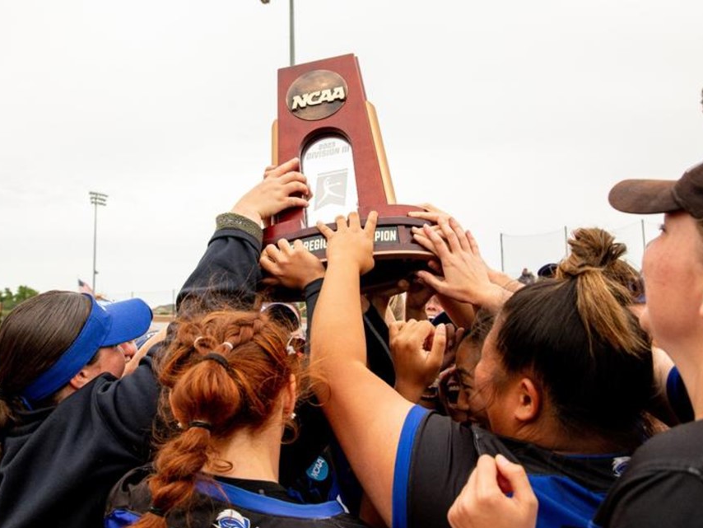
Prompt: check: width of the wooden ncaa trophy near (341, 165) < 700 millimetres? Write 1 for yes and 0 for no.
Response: 1

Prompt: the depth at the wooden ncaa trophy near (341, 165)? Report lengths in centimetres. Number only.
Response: 157.8

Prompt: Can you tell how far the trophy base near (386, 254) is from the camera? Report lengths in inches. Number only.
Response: 54.6

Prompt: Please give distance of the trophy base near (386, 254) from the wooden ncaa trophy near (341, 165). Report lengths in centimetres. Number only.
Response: 27.4

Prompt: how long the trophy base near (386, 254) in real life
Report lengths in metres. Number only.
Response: 0.302

